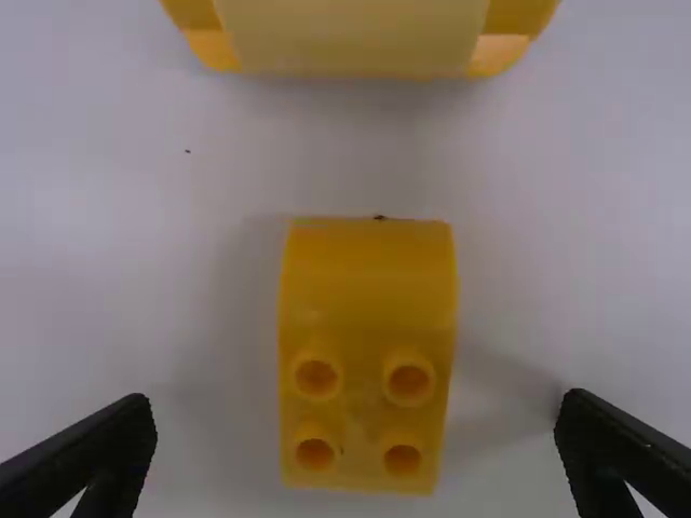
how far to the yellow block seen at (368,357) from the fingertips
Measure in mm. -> ~26 millimeters.
